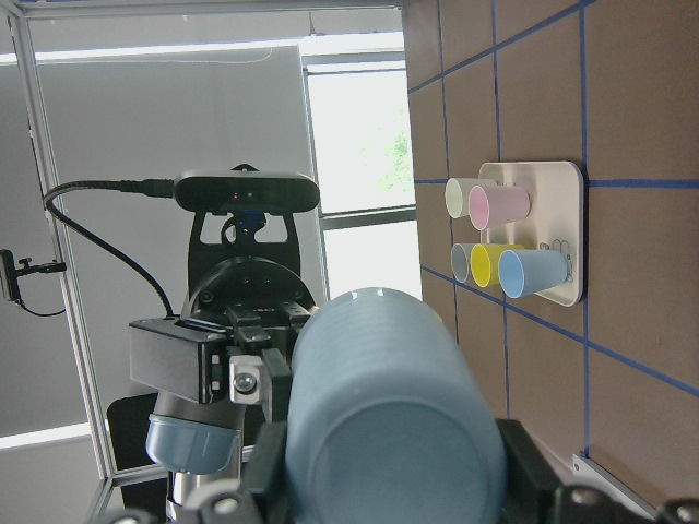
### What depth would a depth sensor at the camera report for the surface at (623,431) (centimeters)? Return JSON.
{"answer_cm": 71.3}

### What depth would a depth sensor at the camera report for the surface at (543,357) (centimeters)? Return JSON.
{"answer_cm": 89.1}

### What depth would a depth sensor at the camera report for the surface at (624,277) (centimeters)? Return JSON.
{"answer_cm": 67.0}

